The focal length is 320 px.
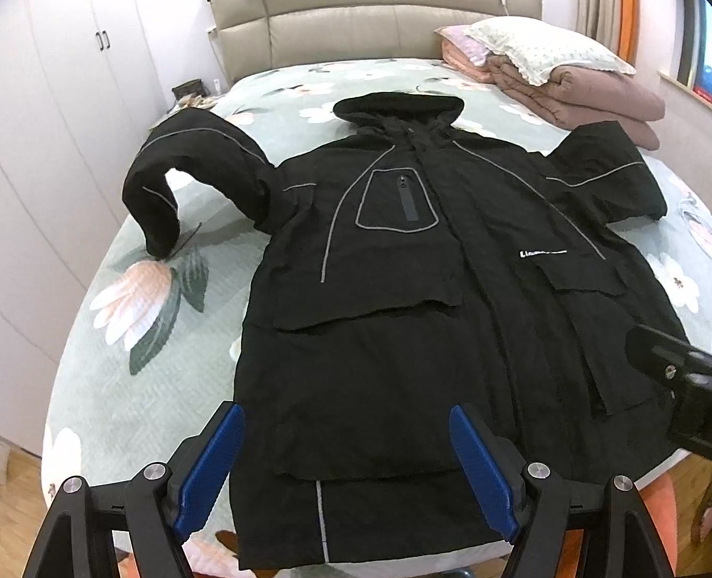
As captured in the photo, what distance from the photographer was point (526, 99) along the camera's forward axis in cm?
88.6

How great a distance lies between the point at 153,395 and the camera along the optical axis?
29.1 centimetres

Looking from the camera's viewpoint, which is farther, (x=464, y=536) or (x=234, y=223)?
(x=234, y=223)

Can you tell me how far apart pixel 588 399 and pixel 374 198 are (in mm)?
376

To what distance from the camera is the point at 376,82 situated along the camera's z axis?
3.418 feet

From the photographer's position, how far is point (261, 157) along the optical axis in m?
0.431

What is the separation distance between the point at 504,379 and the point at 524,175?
0.410m

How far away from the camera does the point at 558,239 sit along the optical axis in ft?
1.219

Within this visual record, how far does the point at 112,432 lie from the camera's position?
0.260 meters

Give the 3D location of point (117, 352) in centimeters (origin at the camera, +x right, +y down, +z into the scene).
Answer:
(-31.5, 7.6, 33.0)

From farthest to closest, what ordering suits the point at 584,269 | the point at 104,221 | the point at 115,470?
the point at 104,221 > the point at 584,269 > the point at 115,470

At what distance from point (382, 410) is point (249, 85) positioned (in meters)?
1.560

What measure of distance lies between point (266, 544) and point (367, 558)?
8.0 centimetres

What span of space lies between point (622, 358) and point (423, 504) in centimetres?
25.7

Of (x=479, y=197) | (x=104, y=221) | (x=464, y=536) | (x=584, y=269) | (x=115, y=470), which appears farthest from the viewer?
(x=104, y=221)

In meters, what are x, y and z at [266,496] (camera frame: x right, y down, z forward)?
(-0.072, 0.164, 0.208)

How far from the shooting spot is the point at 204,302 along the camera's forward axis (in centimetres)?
37.2

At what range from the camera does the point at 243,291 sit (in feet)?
1.230

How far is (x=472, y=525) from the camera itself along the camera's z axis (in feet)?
0.620

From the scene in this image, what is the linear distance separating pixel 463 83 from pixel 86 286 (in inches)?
71.09

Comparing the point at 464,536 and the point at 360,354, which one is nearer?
the point at 464,536

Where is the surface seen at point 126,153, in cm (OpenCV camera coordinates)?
(-124.9, -78.5, 131.5)

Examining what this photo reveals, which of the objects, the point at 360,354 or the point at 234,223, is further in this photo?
the point at 234,223
